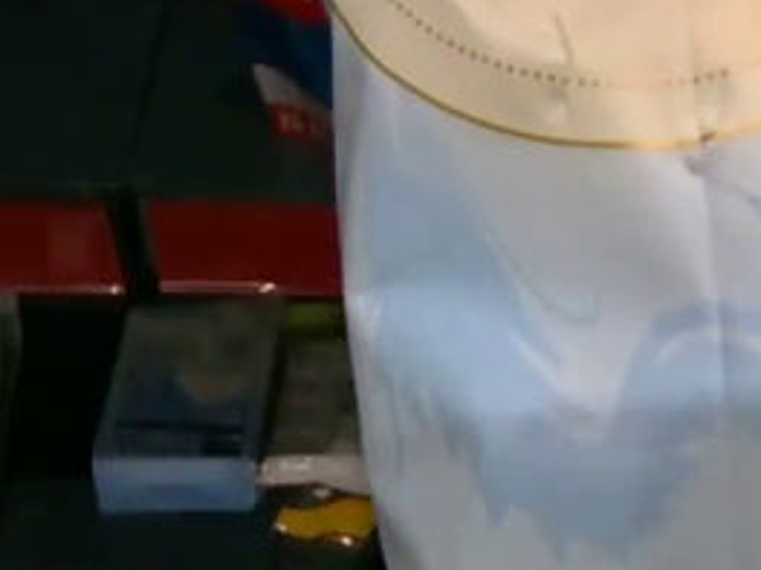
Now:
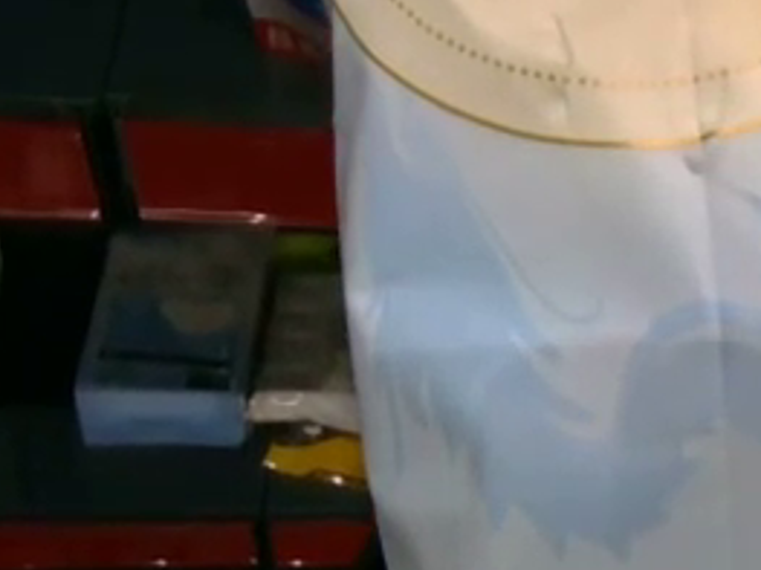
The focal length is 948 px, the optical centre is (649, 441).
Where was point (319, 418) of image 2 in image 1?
[328, 480]
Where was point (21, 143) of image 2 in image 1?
[50, 224]
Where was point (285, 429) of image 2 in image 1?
[295, 493]
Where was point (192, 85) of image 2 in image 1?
[209, 167]
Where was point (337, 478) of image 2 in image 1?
[346, 539]
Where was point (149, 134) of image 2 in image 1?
[168, 213]
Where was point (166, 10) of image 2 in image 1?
[184, 98]
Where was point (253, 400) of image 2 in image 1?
[264, 465]
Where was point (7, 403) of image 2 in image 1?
[25, 474]
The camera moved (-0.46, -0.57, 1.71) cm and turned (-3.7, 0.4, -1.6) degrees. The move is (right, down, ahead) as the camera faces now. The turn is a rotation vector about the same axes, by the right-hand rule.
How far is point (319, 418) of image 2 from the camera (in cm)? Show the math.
Match in image 1: (328, 480)
Lens distortion: small
With the camera's turn undone = (328, 480) rotated by (3.7, -0.4, 1.6) degrees = (321, 410)
Shift in y = 410 - 418 = -8 px, too small to triangulate
Depth ≈ 72.8 cm
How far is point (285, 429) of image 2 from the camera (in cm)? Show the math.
Match in image 1: (295, 493)
Lens distortion: small
With the camera's turn undone = (295, 493) rotated by (3.7, -0.4, 1.6) degrees = (287, 422)
Shift in y = 422 - 429 = -7 px, too small to triangulate
Depth ≈ 75.3 cm
